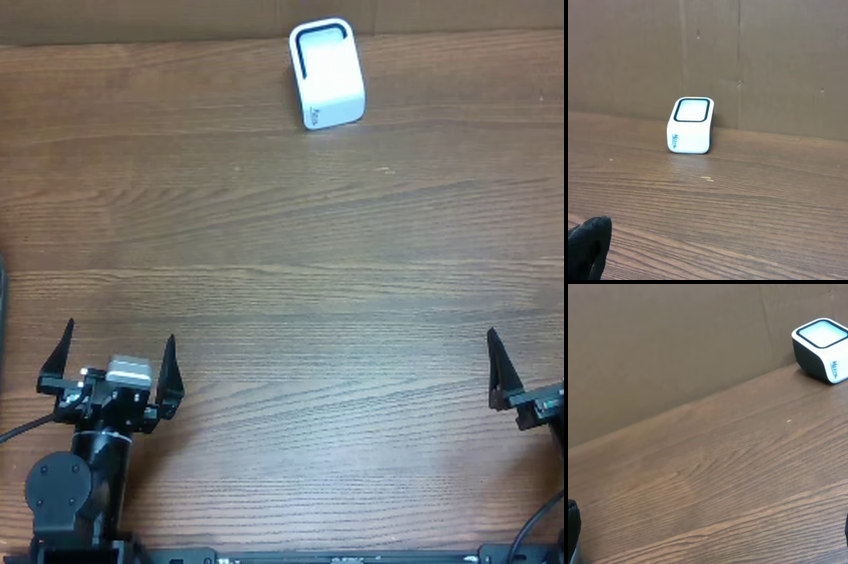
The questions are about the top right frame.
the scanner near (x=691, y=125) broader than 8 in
no
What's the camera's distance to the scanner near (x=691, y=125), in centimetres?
52.3 cm
